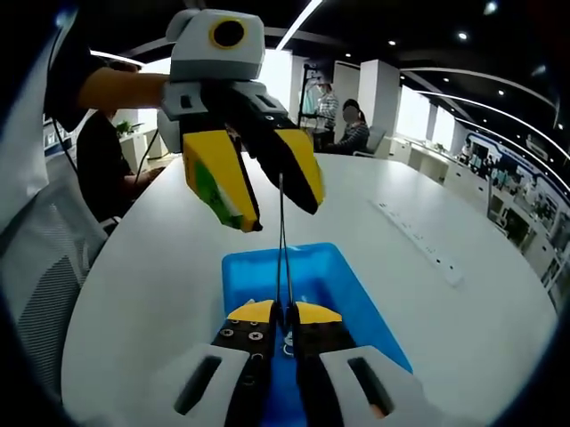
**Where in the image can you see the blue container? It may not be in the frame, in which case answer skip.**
(356, 303)

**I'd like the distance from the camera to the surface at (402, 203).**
0.441m

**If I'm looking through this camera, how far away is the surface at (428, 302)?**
0.183m

